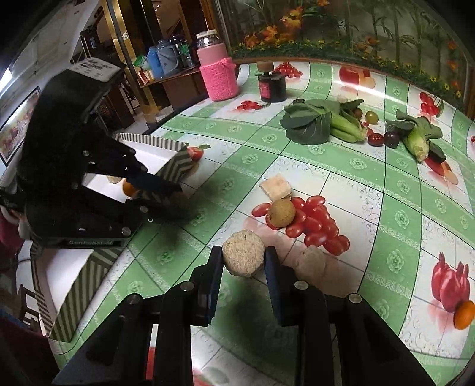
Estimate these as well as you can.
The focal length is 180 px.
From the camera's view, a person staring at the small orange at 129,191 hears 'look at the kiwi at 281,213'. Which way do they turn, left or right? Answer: right
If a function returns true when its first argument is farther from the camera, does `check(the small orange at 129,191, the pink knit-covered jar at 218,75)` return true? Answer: no
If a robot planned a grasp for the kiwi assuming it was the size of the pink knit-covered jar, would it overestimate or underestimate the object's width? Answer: overestimate
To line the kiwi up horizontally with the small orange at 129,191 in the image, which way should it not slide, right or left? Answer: right
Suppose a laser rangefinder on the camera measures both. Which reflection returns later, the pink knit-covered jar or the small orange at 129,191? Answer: the pink knit-covered jar
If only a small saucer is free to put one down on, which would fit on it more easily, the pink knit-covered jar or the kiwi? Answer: the kiwi
